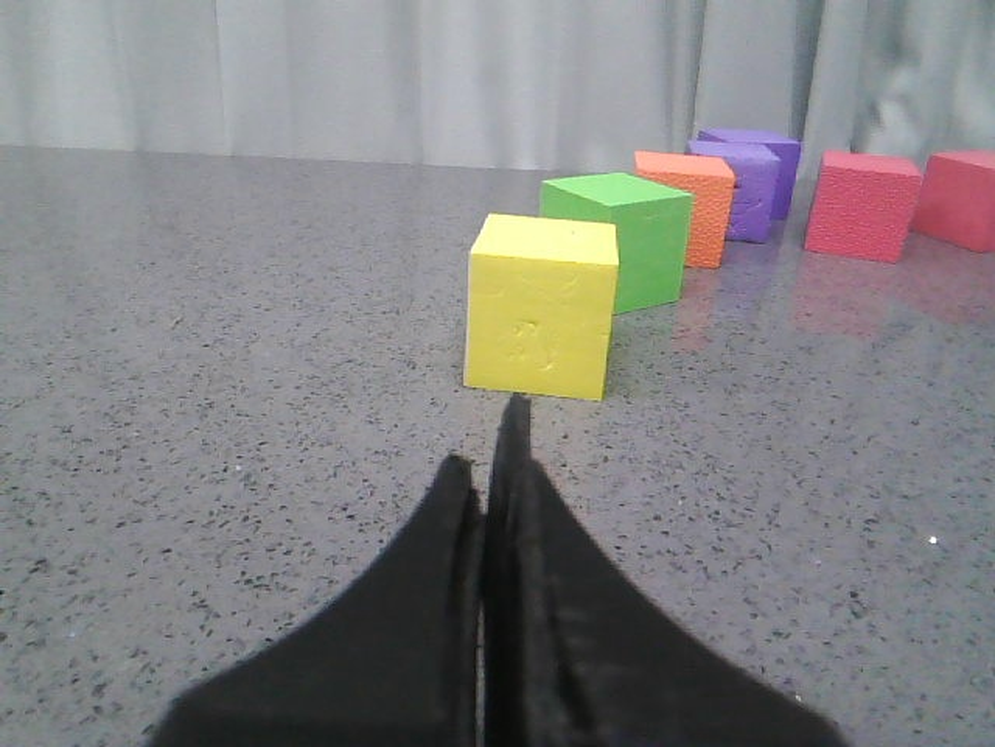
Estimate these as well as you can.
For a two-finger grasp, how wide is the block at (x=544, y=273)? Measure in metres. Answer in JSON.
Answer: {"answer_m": 0.059}
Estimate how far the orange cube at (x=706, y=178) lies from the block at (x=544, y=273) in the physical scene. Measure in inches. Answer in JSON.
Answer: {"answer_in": 8.4}
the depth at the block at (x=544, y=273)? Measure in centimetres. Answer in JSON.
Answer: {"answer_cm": 30.6}
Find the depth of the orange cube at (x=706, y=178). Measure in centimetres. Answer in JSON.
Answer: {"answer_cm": 47.4}
